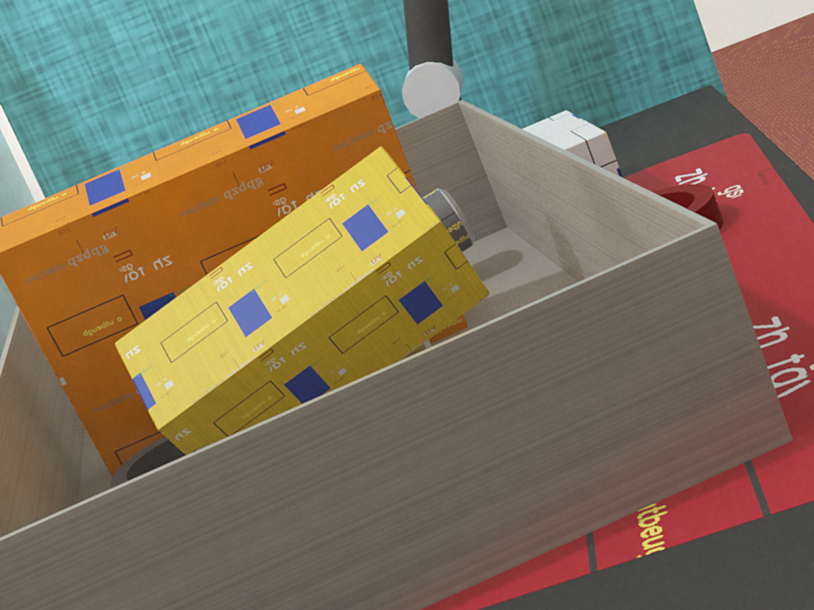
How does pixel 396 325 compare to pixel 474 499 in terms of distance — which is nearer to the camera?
pixel 474 499

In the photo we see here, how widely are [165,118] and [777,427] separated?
94.8 cm

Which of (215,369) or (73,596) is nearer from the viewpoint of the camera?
(73,596)

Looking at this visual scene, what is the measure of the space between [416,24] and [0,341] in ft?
1.560

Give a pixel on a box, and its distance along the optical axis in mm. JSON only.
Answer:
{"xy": [303, 309], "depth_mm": 831}

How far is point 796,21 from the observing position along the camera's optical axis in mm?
5416

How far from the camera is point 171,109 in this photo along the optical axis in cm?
158.7

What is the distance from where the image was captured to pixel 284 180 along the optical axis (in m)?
1.051

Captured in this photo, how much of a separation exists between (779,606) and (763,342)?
0.287m

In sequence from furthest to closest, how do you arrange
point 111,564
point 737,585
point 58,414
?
1. point 58,414
2. point 111,564
3. point 737,585

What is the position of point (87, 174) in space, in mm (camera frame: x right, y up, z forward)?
(-327, 134, 1608)

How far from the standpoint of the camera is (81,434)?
4.115 ft

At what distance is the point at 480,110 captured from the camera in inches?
49.22

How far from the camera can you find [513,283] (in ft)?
3.928

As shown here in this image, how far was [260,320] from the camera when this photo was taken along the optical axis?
0.840m

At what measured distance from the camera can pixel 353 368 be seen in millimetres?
867

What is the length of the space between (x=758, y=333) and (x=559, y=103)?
0.690 m

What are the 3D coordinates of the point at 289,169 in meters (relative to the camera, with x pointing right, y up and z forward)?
(-0.078, 0.090, 1.048)
